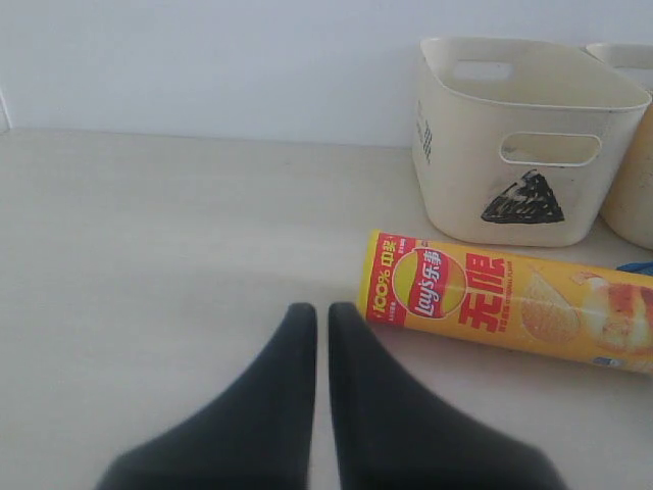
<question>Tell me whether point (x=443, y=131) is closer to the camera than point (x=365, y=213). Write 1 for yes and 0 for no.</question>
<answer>1</answer>
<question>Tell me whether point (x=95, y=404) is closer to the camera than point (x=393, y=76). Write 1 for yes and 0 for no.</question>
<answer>1</answer>
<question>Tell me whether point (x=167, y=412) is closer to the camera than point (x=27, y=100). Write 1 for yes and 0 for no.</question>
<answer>1</answer>
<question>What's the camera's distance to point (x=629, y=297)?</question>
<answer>11.5 inches</answer>
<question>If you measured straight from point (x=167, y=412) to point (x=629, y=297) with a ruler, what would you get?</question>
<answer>11.0 inches</answer>
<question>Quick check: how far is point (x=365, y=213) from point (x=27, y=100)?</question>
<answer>19.0 inches</answer>
